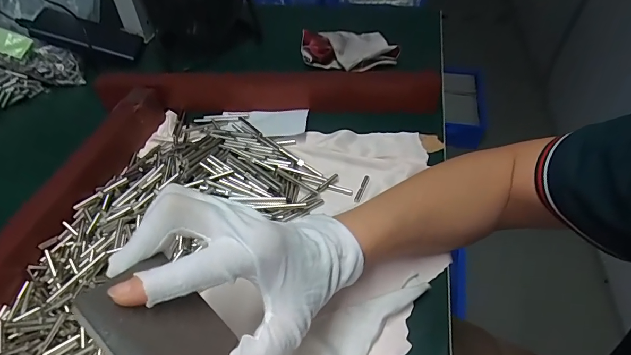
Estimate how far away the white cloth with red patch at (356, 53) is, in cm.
52.1
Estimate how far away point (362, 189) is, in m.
0.371
